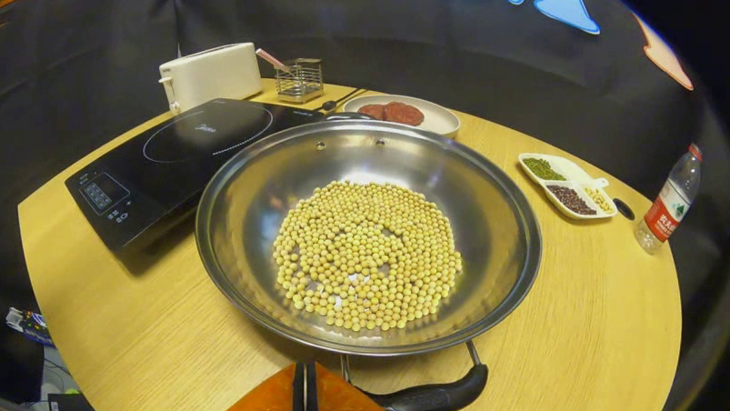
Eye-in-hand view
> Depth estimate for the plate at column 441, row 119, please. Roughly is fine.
55 centimeters.
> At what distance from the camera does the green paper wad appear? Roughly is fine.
I can't spot any green paper wad.
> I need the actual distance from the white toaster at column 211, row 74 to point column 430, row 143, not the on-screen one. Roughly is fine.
47 centimeters.
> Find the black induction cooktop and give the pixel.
column 177, row 157
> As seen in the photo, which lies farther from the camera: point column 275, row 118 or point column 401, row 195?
Point column 275, row 118.
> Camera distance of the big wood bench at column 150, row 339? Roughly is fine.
16 centimeters.
